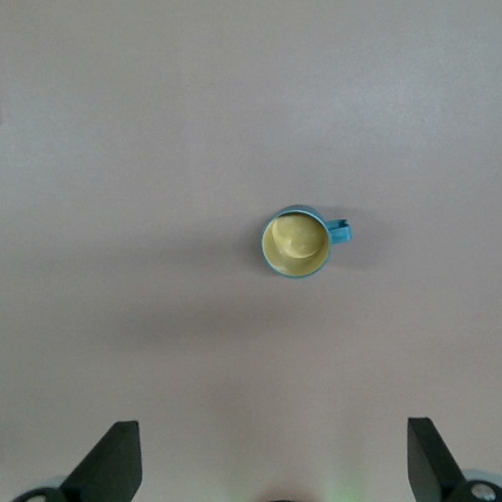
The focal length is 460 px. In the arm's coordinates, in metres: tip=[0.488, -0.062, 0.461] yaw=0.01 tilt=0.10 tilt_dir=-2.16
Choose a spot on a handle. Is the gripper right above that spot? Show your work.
Handle: at (339, 228)
Spot straight below the gripper: (312, 238)
Offset right in the picture ~ 0.035 m
Offset up in the picture ~ 0.017 m
Picture right, in the arm's axes = (cos(yaw), sin(yaw)) = (cos(0.01), sin(0.01)) = (1.000, 0.010)
Picture up, in the arm's axes = (-sin(yaw), cos(yaw)) = (-0.010, 1.000)
Move = offset right * picture right + offset up * picture up = 0.035 * (1.000, 0.010) + 0.017 * (-0.010, 1.000) = (0.035, 0.017) m
Target = tip + move = (0.488, -0.062) + (0.035, 0.017) = (0.523, -0.045) m
Distance to move = sqrt(0.035**2 + 0.017**2) = 0.039 m
Lined up (within 0.02 m)? 0.039 >= 0.02, so no
